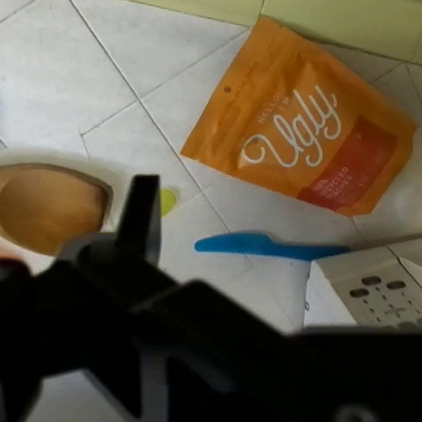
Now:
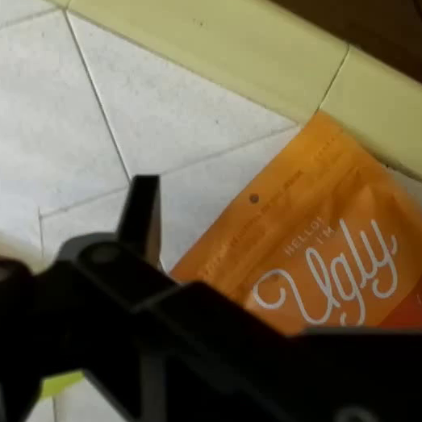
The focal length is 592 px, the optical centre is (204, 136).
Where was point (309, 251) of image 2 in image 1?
[275, 117]
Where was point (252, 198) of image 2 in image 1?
[226, 88]
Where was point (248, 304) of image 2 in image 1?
[240, 162]
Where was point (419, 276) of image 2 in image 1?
[357, 118]
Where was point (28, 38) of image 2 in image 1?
[41, 13]
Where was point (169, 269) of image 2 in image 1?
[179, 150]
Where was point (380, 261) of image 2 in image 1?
[326, 113]
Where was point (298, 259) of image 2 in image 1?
[268, 124]
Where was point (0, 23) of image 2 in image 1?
[19, 7]
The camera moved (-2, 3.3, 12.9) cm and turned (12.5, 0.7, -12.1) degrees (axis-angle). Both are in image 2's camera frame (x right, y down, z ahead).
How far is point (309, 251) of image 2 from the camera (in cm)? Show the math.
Same point in image 1: (275, 117)
Lens distortion: small
Without the rotation = (275, 117) rotated by (-12.5, -0.7, 12.1) degrees = (258, 261)
Parallax in x = 258 - 309 = -51 px
Pixels from centre = 258 - 204 = 54 px
Depth = (focal length * move right - pixels from centre * move ahead) / parallax = (592 * (-2) - 54 * 12.9) / (-51) = (-1184 - 696.6) / (-51) = -1880.6 / (-51) = 36.9 cm
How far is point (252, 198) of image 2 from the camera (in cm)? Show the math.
Same point in image 1: (226, 88)
Lens distortion: small
Without the rotation = (226, 88) rotated by (-12.5, -0.7, 12.1) degrees = (215, 222)
Parallax in x = 215 - 252 = -37 px
Pixels from centre = 215 - 204 = 11 px
Depth = (focal length * move right - pixels from centre * move ahead) / parallax = (592 * (-2) - 11 * 12.9) / (-37) = (-1184 - 141.9) / (-37) = -1325.9 / (-37) = 35.8 cm
